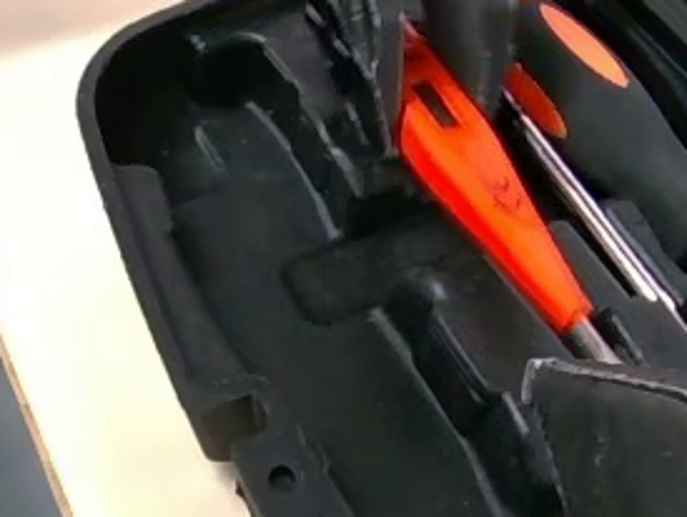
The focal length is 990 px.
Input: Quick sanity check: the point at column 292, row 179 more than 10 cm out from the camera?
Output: yes
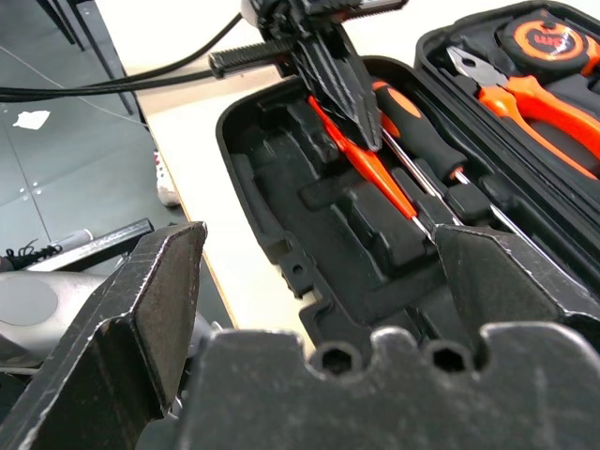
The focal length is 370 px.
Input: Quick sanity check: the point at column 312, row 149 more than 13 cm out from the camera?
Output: yes
